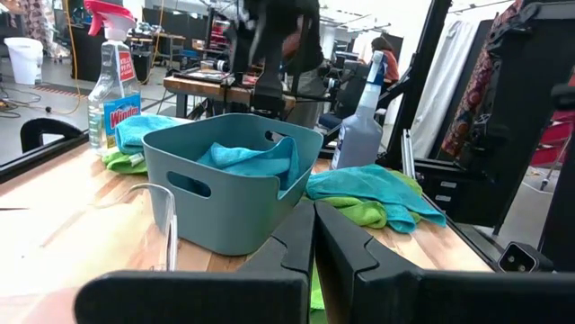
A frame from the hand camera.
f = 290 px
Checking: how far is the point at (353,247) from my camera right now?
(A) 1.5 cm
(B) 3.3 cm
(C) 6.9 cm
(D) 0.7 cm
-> C
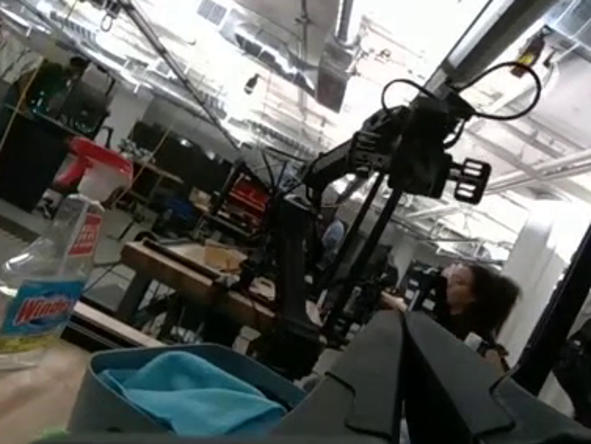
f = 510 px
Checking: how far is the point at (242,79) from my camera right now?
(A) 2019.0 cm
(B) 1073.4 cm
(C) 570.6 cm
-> C
